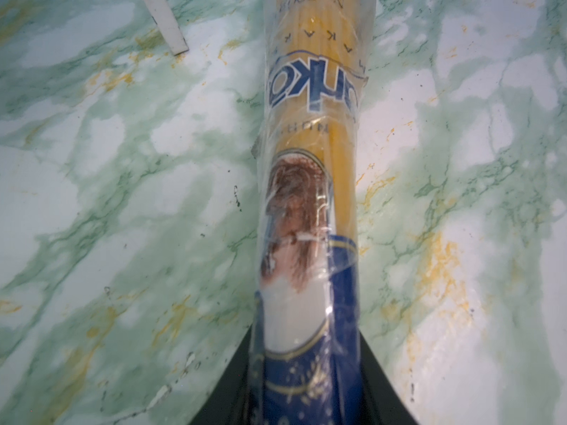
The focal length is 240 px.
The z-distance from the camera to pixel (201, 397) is 111mm.
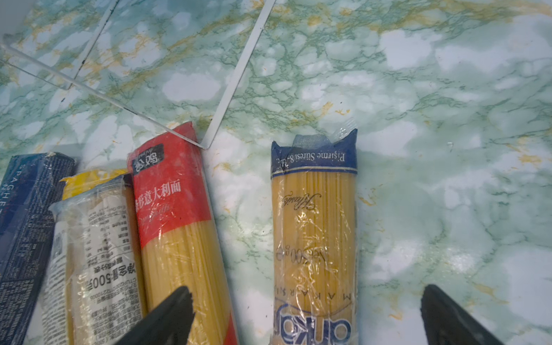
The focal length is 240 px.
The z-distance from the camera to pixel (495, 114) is 165mm.
